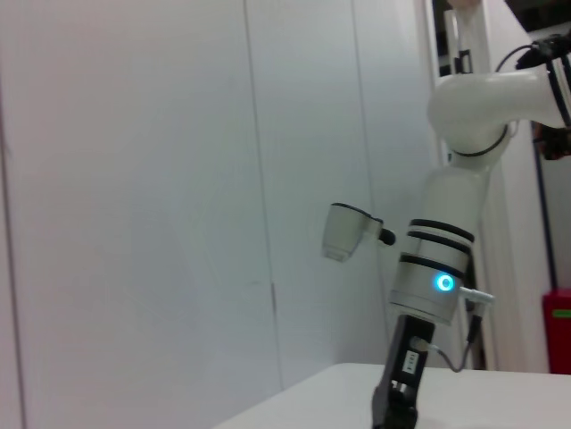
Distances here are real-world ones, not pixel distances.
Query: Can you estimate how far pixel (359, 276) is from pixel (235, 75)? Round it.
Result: approx. 49 cm
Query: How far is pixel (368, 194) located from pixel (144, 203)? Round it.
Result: approx. 61 cm
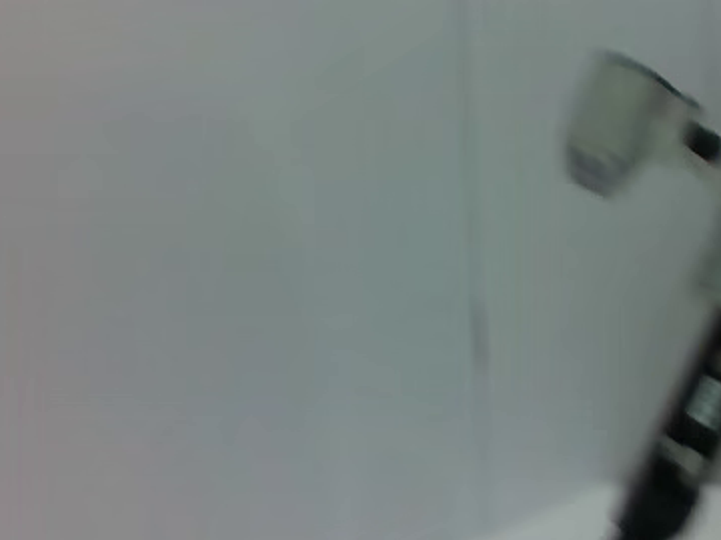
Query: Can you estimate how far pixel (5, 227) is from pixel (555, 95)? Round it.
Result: approx. 50 cm
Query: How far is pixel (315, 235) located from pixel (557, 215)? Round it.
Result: approx. 27 cm
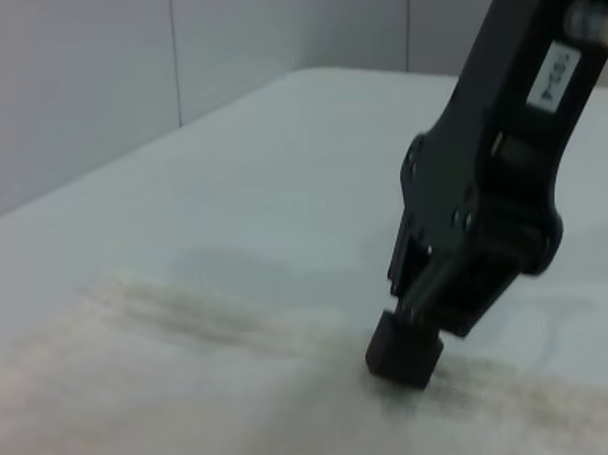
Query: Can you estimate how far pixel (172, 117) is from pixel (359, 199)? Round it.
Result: approx. 19 cm
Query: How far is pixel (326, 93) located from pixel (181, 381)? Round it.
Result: approx. 42 cm
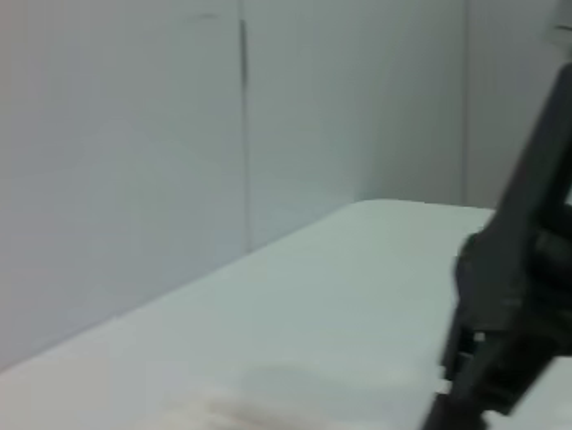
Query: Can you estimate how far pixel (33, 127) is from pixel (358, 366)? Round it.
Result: approx. 22 cm
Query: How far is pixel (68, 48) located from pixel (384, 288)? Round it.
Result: approx. 26 cm
